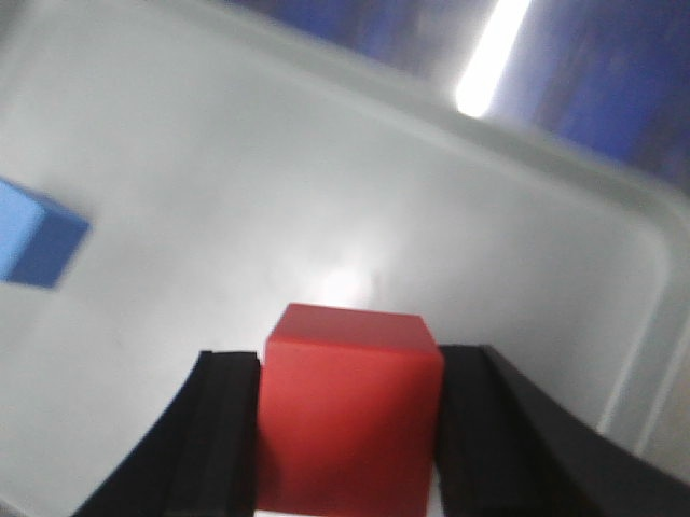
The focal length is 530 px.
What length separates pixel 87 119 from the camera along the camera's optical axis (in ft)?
0.872

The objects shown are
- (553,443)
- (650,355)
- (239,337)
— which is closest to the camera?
(553,443)

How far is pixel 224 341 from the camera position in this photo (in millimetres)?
237

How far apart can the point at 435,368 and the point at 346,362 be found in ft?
0.051

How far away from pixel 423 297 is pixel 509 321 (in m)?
0.036

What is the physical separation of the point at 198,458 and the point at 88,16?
262mm

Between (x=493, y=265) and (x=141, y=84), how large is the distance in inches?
7.42

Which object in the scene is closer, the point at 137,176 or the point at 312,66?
the point at 312,66

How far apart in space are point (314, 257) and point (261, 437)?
0.468 feet

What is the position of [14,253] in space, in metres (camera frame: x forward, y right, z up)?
(0.211, -0.130, -0.005)

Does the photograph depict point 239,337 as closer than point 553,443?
No

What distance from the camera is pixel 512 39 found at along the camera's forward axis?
0.238 meters

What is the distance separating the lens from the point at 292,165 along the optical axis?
0.242 meters

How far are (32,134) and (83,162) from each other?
0.033 meters

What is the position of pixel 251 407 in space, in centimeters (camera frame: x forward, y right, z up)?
(9.6, -1.7, -3.0)

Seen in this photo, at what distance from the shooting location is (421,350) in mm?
96

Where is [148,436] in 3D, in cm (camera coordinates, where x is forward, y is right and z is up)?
(8.4, -3.1, -3.1)

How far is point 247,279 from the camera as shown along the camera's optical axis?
239mm

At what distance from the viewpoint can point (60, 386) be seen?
0.810ft

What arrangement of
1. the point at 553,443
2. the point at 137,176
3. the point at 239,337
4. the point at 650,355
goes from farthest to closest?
the point at 137,176, the point at 239,337, the point at 650,355, the point at 553,443

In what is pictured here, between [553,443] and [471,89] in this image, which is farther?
[471,89]

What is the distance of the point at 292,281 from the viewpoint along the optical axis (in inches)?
9.27

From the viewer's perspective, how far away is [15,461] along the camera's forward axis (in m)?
0.240
